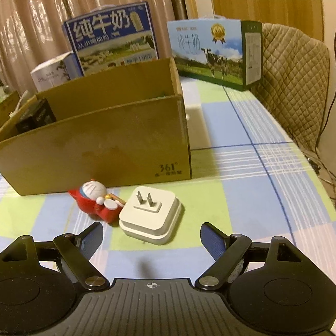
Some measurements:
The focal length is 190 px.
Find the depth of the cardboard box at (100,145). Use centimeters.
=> 23.2 centimeters.
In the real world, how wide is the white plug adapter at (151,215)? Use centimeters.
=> 6.5 centimeters.
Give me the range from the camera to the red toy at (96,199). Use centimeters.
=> 23.5 centimeters.
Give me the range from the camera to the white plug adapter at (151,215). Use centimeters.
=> 21.1 centimeters.
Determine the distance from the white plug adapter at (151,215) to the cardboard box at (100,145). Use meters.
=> 0.105 meters.
